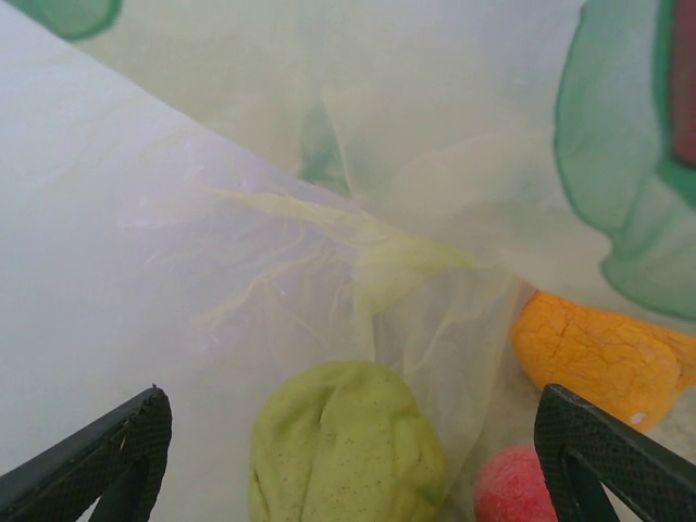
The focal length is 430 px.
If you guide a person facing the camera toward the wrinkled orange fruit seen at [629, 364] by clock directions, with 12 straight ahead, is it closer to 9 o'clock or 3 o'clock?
9 o'clock

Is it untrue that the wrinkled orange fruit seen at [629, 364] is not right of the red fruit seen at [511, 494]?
yes

